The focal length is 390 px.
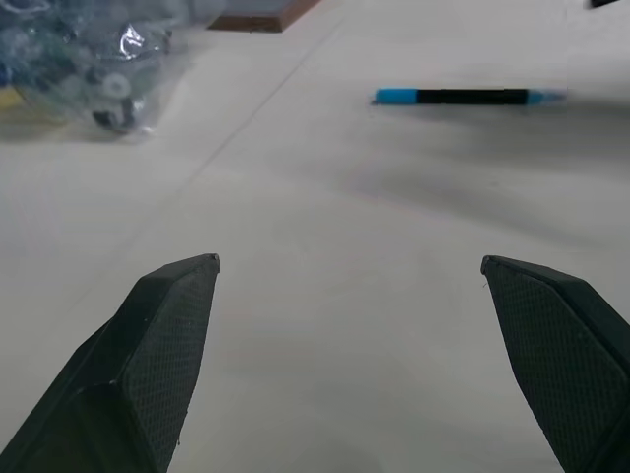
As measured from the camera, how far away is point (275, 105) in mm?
359

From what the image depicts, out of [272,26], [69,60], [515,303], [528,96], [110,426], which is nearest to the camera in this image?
[110,426]

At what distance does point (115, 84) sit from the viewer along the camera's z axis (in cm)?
34.3

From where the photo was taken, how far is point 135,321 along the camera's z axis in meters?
0.07

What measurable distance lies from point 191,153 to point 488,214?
9.21 inches

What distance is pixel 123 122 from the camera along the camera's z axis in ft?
1.14

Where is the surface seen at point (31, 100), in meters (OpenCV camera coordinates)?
(-0.268, -0.129, 0.364)

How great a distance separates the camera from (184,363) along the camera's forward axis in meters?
0.08

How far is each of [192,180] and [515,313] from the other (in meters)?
0.26

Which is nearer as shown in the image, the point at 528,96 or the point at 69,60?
the point at 528,96

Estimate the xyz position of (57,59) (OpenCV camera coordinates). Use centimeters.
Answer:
(-24.6, -16.8, 36.6)

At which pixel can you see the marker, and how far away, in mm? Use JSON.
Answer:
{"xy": [463, 98], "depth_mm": 309}

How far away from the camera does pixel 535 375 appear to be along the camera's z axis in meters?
0.08

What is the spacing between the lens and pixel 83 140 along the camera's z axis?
36.6 centimetres

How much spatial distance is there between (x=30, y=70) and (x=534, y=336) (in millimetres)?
453

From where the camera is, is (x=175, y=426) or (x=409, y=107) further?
(x=409, y=107)

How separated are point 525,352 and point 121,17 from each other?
482mm

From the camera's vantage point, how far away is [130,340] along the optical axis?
0.200 feet
